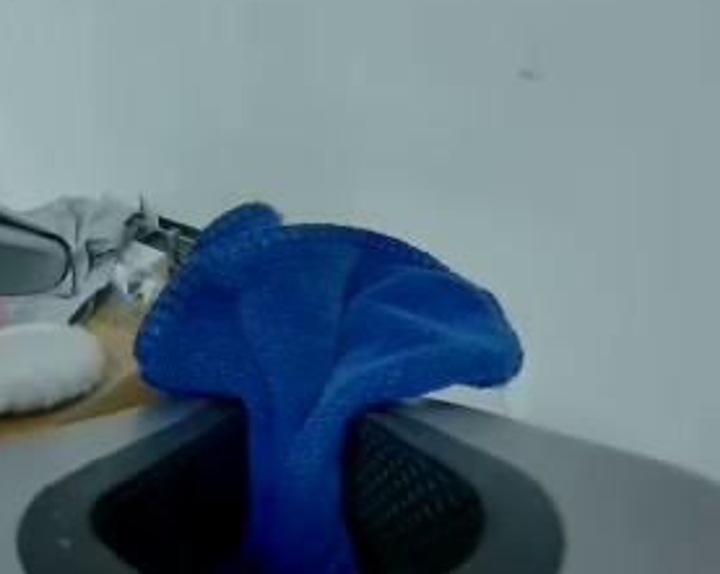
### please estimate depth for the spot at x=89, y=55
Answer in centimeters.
67.8 centimeters or so.

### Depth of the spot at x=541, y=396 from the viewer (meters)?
I'd estimate 0.661 meters.

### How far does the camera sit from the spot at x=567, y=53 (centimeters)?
44.1 centimeters.

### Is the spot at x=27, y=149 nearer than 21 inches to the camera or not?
no

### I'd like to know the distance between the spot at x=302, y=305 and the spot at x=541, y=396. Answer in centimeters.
My estimate is 66.3 centimeters.

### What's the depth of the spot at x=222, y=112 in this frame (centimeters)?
The depth is 63.5 centimeters.

